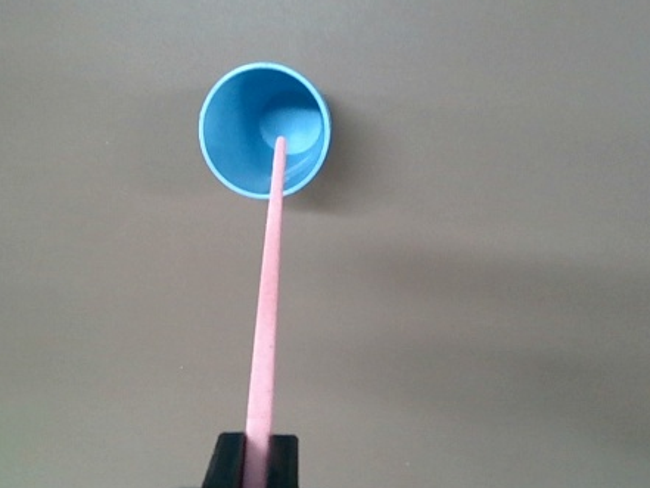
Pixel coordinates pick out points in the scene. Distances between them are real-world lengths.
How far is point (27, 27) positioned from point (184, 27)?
0.13 m

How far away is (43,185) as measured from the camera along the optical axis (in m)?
0.48

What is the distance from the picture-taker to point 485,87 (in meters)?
0.42

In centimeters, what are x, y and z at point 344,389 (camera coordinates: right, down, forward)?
(1.6, 12.8, 49.6)

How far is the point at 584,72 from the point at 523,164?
7.3 cm

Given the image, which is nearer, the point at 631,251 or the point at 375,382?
the point at 631,251

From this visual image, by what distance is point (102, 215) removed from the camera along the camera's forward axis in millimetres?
478

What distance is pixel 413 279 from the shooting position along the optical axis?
46.3cm

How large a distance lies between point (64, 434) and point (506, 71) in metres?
0.51

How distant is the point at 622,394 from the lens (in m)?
0.47

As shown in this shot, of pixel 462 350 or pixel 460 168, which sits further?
pixel 462 350

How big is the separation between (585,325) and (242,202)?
11.43 inches

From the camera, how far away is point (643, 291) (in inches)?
17.56

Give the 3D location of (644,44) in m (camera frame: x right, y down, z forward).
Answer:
(0.218, -0.136, 0.401)

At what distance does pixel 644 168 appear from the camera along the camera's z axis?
16.63 inches

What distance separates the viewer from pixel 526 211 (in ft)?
1.44

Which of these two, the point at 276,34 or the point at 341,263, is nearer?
the point at 276,34
